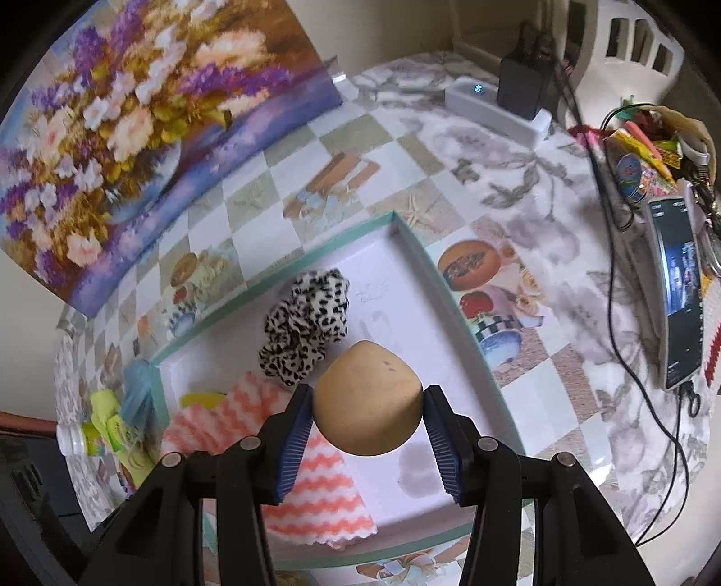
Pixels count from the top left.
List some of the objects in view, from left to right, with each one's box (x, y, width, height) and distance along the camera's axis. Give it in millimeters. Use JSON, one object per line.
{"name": "blue cloth", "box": [119, 360, 36, 73], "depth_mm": 223}
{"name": "white tray", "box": [153, 214, 369, 355], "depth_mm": 203}
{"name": "pink striped cloth", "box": [161, 373, 216, 177], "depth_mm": 152}
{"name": "yellow object", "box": [180, 392, 45, 18], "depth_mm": 195}
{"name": "leopard print scrunchie", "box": [259, 269, 91, 118], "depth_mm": 189}
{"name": "yellow object", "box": [313, 341, 110, 115], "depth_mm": 105}
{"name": "white power strip", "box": [445, 76, 107, 74], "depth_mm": 200}

